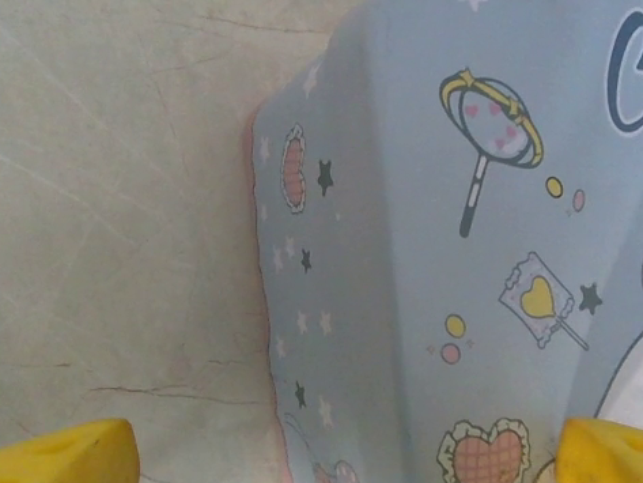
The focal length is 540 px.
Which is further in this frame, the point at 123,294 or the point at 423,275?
the point at 123,294

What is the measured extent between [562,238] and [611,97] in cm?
2.8

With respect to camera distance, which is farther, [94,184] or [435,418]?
[94,184]

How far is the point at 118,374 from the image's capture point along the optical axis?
0.431 ft

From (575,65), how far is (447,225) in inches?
1.53

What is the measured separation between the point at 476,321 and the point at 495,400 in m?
0.01

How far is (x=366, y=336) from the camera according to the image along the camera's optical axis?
0.09 meters

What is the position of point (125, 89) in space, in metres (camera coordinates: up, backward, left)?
(0.037, -0.133, 0.048)

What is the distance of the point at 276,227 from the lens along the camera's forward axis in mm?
126

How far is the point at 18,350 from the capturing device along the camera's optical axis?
123 mm

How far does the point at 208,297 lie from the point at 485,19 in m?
0.09

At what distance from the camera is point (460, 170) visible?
0.08m

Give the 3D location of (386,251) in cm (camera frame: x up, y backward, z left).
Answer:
(-0.1, -7.7, -0.9)

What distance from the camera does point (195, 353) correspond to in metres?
0.14

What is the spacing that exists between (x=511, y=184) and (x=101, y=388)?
0.10m

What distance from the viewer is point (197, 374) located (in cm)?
13.9

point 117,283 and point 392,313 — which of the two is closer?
point 392,313

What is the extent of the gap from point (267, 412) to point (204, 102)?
0.09 m

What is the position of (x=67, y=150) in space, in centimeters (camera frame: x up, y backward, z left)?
(2.1, -12.8, 6.0)

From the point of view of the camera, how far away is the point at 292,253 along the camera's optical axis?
0.384 ft

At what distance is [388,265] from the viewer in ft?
0.25
